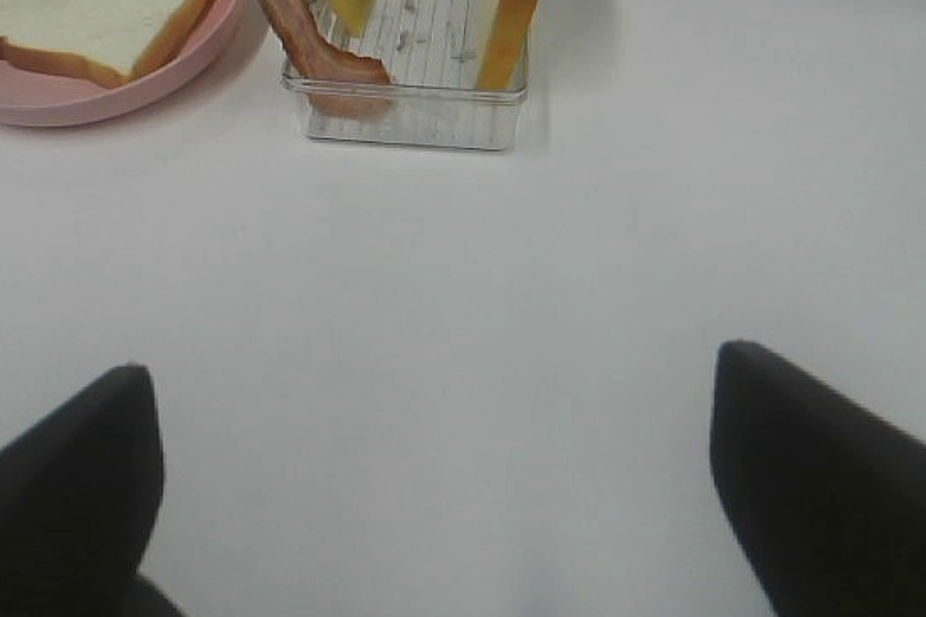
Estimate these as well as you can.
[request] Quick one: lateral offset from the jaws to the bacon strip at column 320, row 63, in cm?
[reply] 4.9 cm to the left
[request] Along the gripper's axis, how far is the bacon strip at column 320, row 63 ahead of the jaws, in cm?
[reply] 35.4 cm
